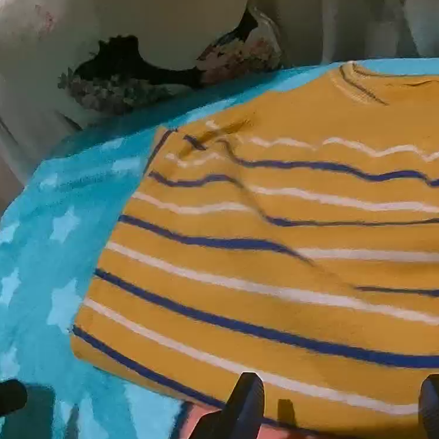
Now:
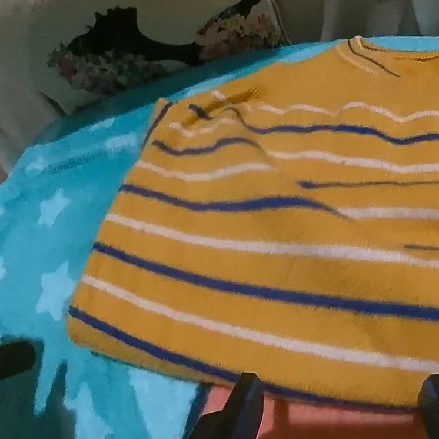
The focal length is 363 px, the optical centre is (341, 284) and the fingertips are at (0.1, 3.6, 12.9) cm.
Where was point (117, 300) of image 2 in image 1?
[113, 323]
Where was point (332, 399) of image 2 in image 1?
[290, 426]
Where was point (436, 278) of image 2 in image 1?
[384, 323]
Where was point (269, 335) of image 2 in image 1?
[240, 365]
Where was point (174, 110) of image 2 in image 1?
[173, 139]
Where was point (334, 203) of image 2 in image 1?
[302, 243]
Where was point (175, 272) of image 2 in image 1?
[164, 301]
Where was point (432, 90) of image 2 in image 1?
[417, 119]
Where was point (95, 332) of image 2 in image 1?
[93, 350]
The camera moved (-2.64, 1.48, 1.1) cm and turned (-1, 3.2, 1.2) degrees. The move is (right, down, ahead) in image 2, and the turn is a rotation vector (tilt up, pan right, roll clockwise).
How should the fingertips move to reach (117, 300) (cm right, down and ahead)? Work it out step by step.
Match in image 1: (113, 323)
Lens distortion: too large to triangulate
Estimated depth: about 16.5 cm
Right of the camera: about -11.8 cm
Down from the camera: about 0.8 cm
Offset = (right, down, depth) - fingertips = (-11.8, 0.8, 16.5) - (0.1, 3.6, 12.9) = (-11.9, -2.8, 3.6) cm
Is that point where the fingertips would close? no
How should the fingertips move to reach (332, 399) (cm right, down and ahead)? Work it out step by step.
Match in image 1: (290, 426)
Lens distortion: large, but it has little effect on this depth
With the camera's turn undone = (290, 426) rotated by (1, -3.2, -1.2) degrees = (272, 421)
Parallax in x = 272 - 332 = -60 px
Pixels from centre = 272 - 341 = -69 px
Depth = (focal length * move right - pixels from centre * move ahead) / parallax = (363 * (-2.64) - (-69) * 1.1) / (-60) = (-958.32 - (-75.9)) / (-60) = -882.42 / (-60) = 14.7 cm
Right of the camera = (x - centre x) * depth / focal length = (332 - 341) * 14.7 / 363 = -0.4 cm
Down from the camera = (y - centre y) * depth / focal length = (399 - 284) * 14.7 / 363 = 4.7 cm
Offset = (right, down, depth) - fingertips = (-0.4, 4.7, 14.7) - (0.1, 3.6, 12.9) = (-0.5, 1.1, 1.8) cm
Is that point where the fingertips would close? maybe
